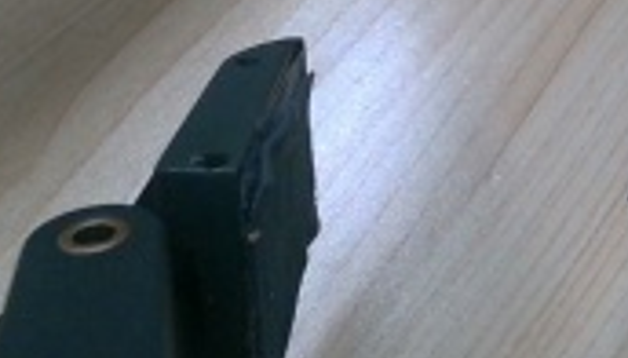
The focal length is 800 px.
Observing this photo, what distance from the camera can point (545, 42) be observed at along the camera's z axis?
165mm

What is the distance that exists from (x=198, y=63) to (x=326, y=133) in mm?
31

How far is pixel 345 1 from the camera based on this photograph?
17.1 centimetres

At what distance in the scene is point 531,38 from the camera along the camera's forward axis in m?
0.166

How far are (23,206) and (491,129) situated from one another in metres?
0.089

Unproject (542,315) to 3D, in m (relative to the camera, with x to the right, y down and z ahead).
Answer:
(0.042, 0.025, 0.142)

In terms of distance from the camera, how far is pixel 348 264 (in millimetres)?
148

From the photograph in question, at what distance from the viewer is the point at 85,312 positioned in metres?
0.068

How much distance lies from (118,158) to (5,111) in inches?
0.98

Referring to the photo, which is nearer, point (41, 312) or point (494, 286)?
point (41, 312)

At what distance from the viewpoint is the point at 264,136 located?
8.7 cm

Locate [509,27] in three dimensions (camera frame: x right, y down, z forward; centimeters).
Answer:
(4.3, -3.3, 16.7)

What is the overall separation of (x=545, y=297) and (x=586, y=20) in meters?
0.064

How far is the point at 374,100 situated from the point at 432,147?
0.016m

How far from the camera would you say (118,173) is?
15.7 cm

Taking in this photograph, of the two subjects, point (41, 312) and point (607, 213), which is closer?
point (41, 312)

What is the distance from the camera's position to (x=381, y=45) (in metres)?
0.166

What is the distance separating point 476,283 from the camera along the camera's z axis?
0.145 m

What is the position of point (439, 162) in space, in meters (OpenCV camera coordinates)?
(0.025, -0.003, 0.155)

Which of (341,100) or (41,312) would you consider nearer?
(41,312)

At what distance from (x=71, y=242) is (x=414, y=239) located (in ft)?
0.271
